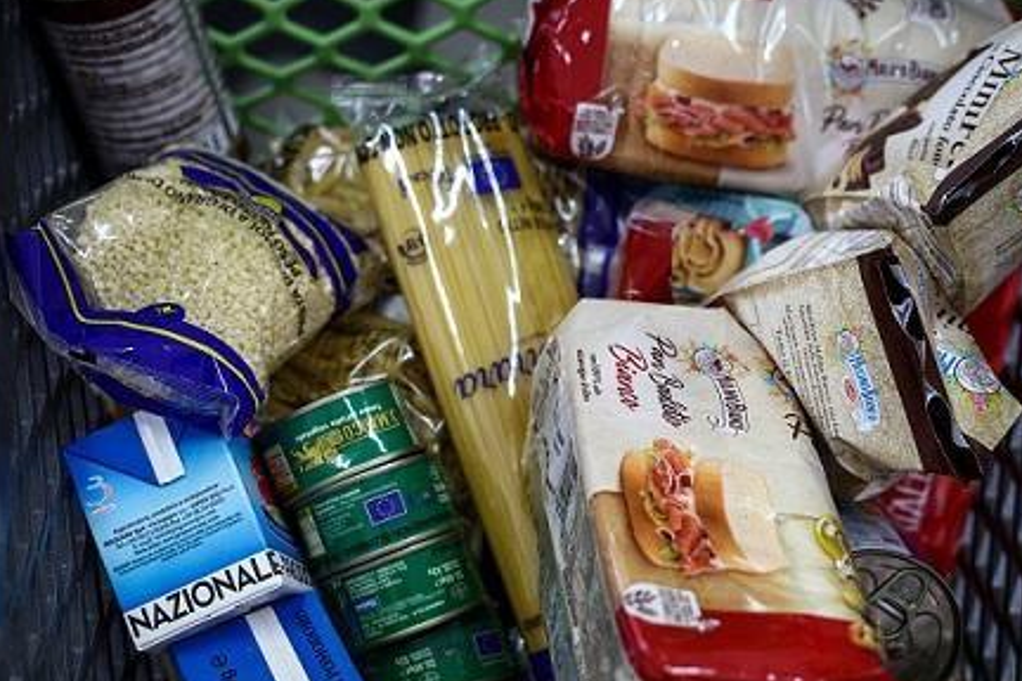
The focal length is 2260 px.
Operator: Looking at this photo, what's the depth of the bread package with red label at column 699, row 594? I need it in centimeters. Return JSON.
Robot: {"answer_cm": 77.8}
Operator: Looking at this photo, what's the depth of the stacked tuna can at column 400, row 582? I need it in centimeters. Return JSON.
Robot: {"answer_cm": 91.4}
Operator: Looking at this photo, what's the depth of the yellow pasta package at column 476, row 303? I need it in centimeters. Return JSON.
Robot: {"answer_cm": 97.5}
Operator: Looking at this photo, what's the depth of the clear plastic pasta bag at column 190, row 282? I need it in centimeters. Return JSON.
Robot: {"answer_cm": 91.3}
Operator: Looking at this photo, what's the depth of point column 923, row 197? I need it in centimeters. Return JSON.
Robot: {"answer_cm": 88.9}
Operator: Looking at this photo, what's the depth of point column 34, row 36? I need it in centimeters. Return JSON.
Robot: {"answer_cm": 95.6}
